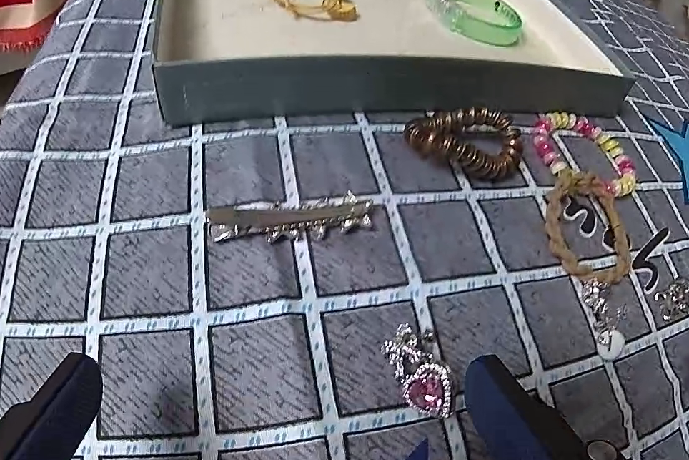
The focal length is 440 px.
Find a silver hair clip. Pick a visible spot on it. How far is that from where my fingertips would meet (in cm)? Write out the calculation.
Where the fingertips would meet: pixel (281, 346), depth ≈ 13.1 cm
Silver hair clip: pixel (271, 221), depth ≈ 16.8 cm
Forward = object depth - fingertip depth = 16.8 - 13.1 = 3.7 cm
Right of the fingertips ≈ -0.4 cm
Down from the fingertips ≈ -3.9 cm
Total distance = √(forward² + right² + down²) = √(3.7² + (-0.4)² + (-3.9)²) = 5.4 cm
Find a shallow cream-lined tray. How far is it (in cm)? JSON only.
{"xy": [219, 43], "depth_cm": 23.7}
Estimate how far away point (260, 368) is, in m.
0.14
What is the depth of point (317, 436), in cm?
12.5
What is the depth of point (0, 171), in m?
0.17
